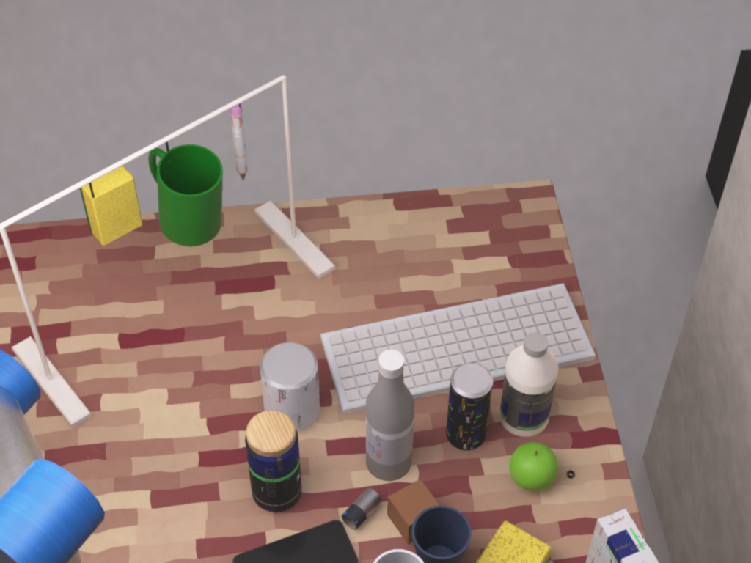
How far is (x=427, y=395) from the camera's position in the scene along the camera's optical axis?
1.87 meters

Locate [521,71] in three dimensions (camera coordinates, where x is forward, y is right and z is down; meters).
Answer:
(3.560, 0.375, -0.541)

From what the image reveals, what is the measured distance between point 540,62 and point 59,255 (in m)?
1.87

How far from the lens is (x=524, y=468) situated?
1.74m

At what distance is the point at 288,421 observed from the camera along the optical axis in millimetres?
1668

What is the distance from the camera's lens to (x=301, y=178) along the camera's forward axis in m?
3.33

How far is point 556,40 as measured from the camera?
11.919ft

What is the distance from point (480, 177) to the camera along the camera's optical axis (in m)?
3.33

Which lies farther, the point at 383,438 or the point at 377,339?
the point at 377,339

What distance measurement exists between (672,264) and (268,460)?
1734 millimetres

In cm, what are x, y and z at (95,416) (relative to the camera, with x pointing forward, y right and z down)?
(184.8, -37.4, 18.1)

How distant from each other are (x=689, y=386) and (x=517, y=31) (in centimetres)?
145.7

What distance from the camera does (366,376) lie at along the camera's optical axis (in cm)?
187.0

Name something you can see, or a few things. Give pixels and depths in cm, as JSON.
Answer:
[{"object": "mug", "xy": [188, 177], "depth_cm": 178.8}, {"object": "can", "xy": [469, 406], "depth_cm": 173.0}]

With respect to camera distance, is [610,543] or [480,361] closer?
[610,543]

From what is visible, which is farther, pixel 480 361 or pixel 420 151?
pixel 420 151

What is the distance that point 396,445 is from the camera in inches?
67.79

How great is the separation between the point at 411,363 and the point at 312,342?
0.14 meters
